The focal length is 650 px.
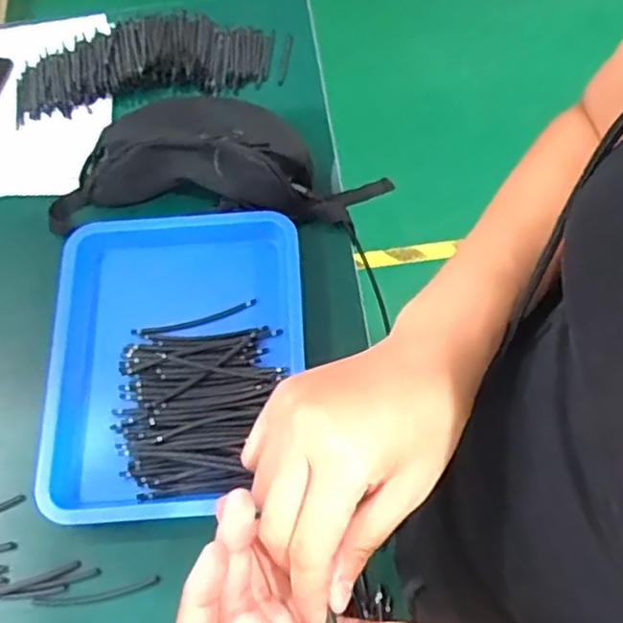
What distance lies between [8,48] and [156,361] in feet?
1.79

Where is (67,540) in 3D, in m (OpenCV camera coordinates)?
(-0.236, 0.221, 0.626)

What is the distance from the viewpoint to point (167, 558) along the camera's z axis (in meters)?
0.62

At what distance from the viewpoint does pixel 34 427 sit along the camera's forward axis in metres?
0.68

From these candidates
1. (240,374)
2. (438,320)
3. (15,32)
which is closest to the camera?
(438,320)

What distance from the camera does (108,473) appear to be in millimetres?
643

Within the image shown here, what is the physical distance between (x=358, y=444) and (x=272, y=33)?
797 millimetres

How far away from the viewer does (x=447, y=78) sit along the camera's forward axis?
200.9 cm

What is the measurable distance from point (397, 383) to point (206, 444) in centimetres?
39.3

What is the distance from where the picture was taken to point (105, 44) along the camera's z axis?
869mm

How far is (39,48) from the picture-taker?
2.975ft

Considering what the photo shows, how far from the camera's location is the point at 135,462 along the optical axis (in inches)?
25.36

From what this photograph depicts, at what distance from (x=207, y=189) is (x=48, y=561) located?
1.421 ft

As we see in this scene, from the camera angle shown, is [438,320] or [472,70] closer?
[438,320]

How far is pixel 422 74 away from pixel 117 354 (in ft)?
5.21

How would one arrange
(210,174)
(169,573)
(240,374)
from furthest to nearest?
1. (210,174)
2. (240,374)
3. (169,573)

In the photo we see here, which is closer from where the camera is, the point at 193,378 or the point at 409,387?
the point at 409,387

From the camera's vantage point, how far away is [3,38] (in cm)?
91.3

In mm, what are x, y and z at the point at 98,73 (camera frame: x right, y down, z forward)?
(-282, -315, 856)

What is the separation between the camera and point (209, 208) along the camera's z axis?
0.78m

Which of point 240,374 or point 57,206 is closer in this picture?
point 240,374

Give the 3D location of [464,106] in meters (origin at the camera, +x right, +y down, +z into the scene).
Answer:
(0.483, -0.646, 2.041)

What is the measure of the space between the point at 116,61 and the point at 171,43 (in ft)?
0.25
